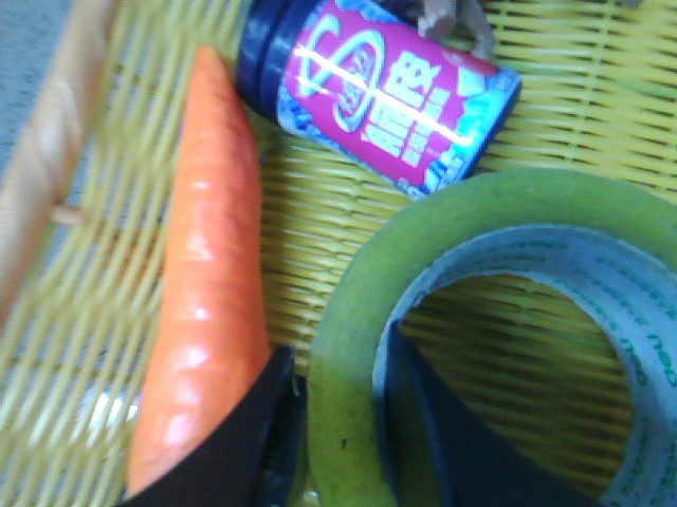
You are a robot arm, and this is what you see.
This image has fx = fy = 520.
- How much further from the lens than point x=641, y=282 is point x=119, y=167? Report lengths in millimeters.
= 35
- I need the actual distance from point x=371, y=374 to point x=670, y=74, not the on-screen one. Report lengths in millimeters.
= 154
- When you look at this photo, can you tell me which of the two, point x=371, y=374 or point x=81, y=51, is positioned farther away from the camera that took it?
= point x=81, y=51
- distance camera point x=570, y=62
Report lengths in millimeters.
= 184
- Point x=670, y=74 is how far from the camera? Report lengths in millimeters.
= 179
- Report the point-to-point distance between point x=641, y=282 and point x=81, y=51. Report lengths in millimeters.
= 161
